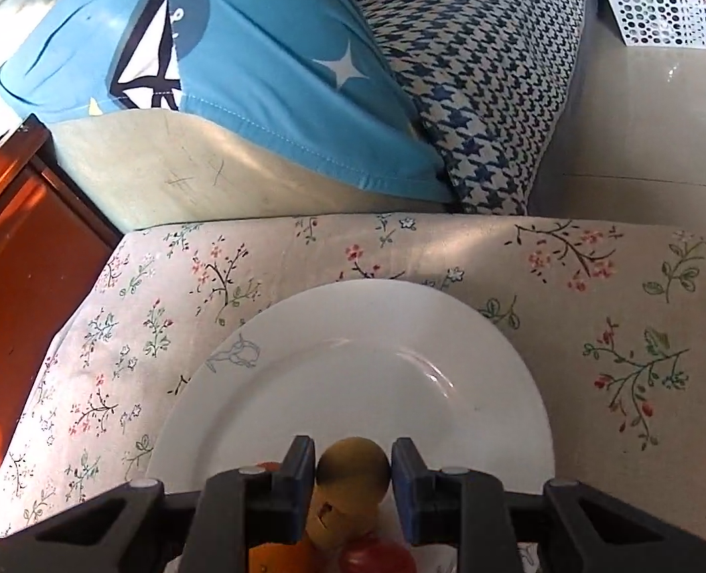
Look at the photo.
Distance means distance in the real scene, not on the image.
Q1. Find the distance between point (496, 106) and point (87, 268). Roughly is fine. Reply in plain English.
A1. Best guess: 42 cm.

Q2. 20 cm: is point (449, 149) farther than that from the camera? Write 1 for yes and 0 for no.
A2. 1

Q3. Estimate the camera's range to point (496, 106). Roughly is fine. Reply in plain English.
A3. About 42 cm from the camera.

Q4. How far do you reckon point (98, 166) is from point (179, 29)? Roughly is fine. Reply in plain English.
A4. Somewhere around 20 cm.

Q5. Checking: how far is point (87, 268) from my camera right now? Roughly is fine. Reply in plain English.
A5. 44 cm or so.

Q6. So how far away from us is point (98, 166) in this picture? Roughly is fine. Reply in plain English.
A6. Roughly 39 cm from the viewpoint.

